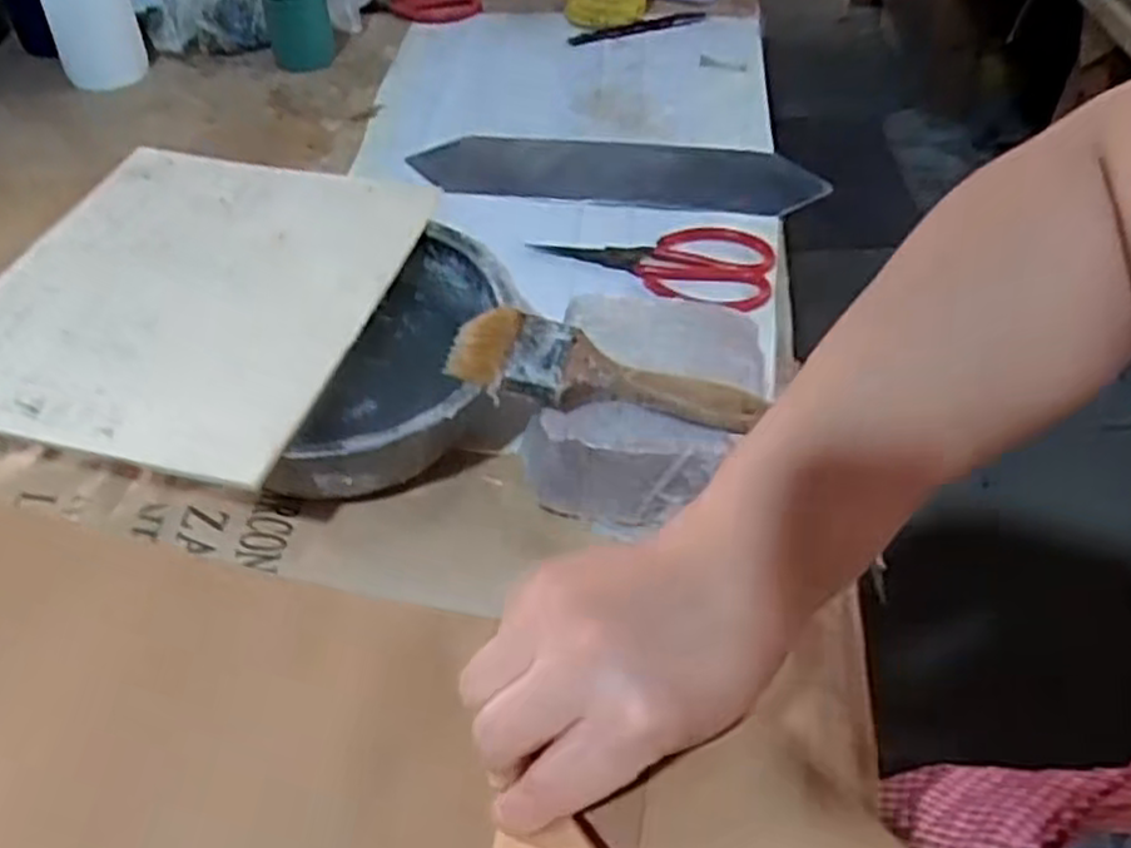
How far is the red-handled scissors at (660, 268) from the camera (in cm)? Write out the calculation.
Opposite edges: (532, 243), (773, 288)
Physical size across the line of sight ≈ 18.2 cm
Size in pixels = √((773 - 532)² + (288 - 243)²) = 245 px
Focal length ≈ 900 px
Distance from the camera = focal length × physical size / size in pixels = 900 × 18.2 / 245 = 66.9 cm
